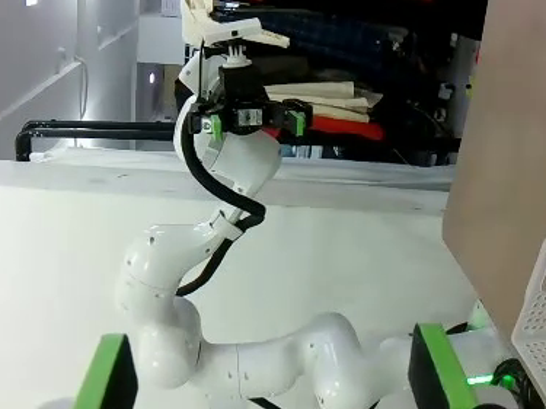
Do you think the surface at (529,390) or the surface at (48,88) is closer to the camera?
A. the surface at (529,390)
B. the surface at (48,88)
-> A
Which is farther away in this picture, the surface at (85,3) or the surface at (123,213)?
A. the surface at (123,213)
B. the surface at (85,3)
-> B
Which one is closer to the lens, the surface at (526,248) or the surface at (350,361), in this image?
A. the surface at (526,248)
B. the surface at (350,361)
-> A
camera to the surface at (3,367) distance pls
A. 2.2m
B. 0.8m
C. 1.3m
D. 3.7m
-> A
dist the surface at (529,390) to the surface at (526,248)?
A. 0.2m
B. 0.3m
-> B
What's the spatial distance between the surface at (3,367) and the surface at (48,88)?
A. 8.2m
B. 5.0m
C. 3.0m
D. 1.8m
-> D
